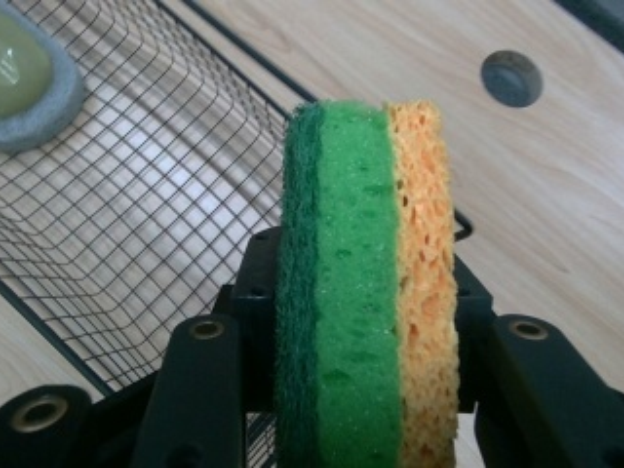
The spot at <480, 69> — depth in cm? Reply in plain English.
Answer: The spot at <480, 69> appears at a camera distance of 31.6 cm.
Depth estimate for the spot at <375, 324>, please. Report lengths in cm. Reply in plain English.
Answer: The image puts the spot at <375, 324> at a depth of 6.3 cm.
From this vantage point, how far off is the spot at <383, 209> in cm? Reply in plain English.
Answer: In camera coordinates, the spot at <383, 209> has a depth of 6.7 cm.
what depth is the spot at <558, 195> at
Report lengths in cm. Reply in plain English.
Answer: The camera sees the spot at <558, 195> at a depth of 29.8 cm.
